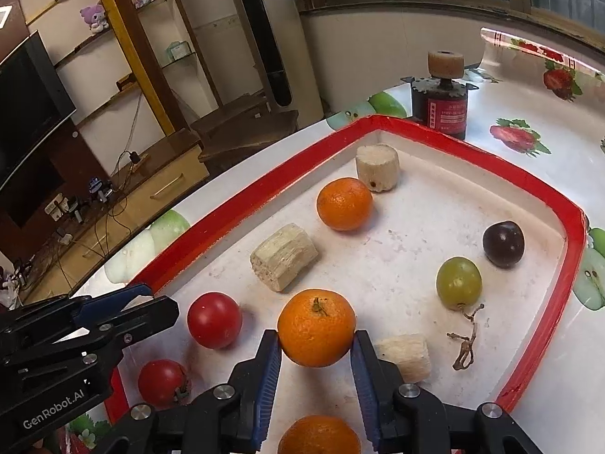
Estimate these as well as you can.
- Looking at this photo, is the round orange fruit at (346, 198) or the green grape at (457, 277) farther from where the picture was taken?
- The round orange fruit lies farther out.
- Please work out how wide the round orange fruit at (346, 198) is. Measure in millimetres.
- 35 mm
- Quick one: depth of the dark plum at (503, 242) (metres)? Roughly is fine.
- 0.14 m, roughly.
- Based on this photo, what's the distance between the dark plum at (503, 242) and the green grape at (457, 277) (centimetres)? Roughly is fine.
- 4 cm or so.
